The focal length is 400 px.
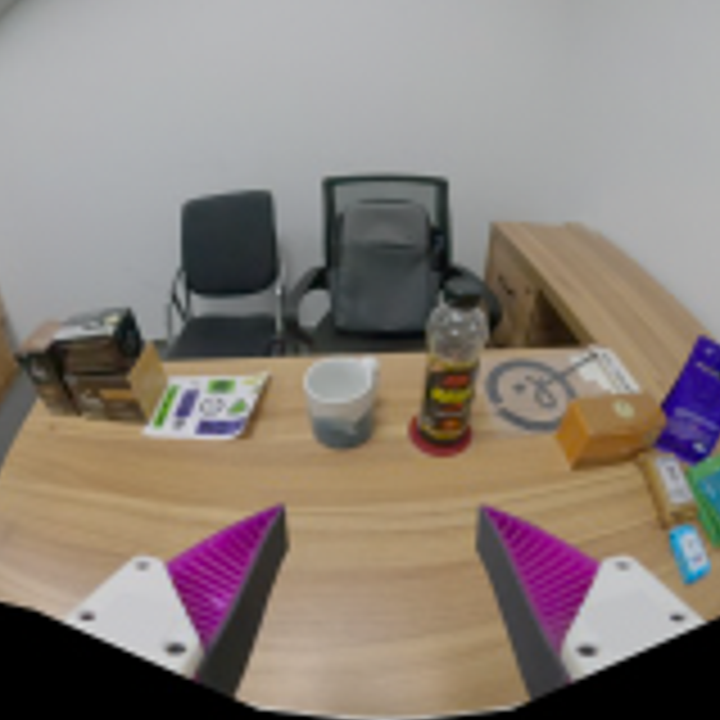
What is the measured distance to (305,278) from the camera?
1244 millimetres

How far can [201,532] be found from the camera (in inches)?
16.55

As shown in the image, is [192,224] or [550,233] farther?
[192,224]

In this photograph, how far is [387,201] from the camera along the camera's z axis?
114.1cm

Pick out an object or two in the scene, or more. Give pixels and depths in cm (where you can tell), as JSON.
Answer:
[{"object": "small pale translucent cup", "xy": [341, 400]}, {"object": "upright purple box", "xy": [708, 396], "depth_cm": 40.5}, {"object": "orange-toned packet", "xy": [609, 432], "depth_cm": 42.8}, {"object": "flat green-and-white booklet", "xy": [201, 405], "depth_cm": 59.4}, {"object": "plain white wall", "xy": [287, 43], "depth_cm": 115.3}, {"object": "wooden desk", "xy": [378, 550], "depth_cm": 40.6}]

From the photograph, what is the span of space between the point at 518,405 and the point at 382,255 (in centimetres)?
72.7

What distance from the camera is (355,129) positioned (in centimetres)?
139.8

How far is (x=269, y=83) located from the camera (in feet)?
4.134

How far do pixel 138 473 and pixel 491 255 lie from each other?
127.3cm

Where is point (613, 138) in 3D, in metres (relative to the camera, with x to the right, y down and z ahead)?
(0.930, -0.844, 1.070)

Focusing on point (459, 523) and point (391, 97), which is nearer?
point (459, 523)

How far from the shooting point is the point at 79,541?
0.383 metres

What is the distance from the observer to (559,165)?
1.458m

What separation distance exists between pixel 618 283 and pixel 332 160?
3.838 feet

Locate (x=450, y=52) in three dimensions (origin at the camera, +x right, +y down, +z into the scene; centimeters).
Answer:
(33.4, -123.6, 118.5)

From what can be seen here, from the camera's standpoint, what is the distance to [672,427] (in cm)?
45.5

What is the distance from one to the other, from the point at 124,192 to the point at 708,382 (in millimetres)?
2092

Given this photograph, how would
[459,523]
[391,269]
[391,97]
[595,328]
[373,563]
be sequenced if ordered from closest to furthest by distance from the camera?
[373,563] < [459,523] < [595,328] < [391,269] < [391,97]
